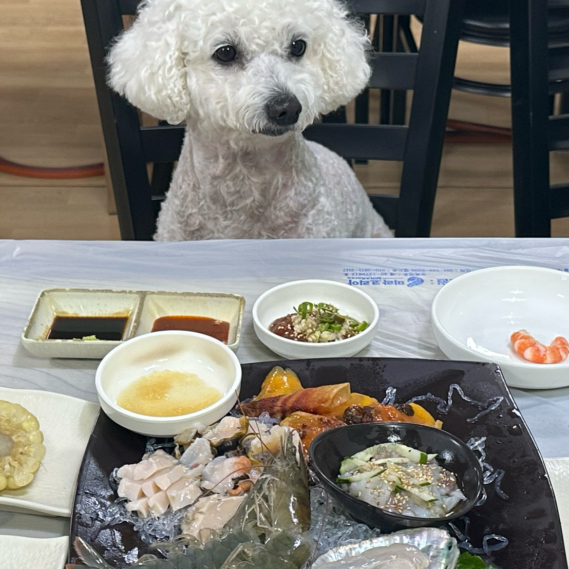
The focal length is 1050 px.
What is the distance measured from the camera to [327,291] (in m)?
1.28

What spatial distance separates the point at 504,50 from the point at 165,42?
9.05 feet

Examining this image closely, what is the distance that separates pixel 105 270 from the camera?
1.37 meters

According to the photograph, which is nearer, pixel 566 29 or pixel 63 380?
pixel 63 380

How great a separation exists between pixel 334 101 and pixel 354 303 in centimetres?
60

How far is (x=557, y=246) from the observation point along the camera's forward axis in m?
1.41

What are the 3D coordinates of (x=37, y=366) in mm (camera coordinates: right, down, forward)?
(-281, 94, 1198)

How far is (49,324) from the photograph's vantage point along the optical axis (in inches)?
49.3

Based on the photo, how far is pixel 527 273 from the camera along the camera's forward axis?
4.27ft

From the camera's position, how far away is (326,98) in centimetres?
175

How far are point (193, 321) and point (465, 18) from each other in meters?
1.73

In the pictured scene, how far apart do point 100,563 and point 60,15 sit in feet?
12.6

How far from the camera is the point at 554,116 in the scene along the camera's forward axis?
1.66 metres

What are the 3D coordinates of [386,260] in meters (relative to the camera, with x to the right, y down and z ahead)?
(0.14, -0.03, 1.39)

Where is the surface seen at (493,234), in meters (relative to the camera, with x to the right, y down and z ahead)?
(0.59, -0.14, 2.95)

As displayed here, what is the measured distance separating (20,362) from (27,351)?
15 mm

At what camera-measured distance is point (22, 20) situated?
14.3 ft

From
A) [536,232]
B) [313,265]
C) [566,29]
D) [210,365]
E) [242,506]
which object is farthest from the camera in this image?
[566,29]

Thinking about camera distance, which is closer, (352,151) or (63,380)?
(63,380)

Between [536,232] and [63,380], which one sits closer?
[63,380]

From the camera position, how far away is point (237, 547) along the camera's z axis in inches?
34.1

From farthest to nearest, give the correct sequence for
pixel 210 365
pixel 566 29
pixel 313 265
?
pixel 566 29 → pixel 313 265 → pixel 210 365

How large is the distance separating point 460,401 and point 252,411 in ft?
0.71
